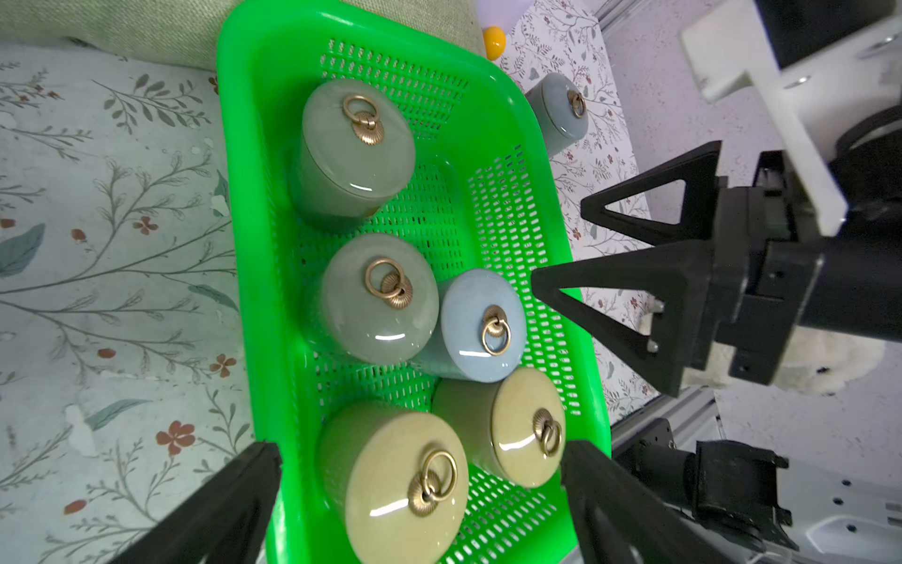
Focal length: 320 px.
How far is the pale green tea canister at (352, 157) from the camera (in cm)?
19.9
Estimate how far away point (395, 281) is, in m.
0.189
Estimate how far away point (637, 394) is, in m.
0.477
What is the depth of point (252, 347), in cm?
14.8
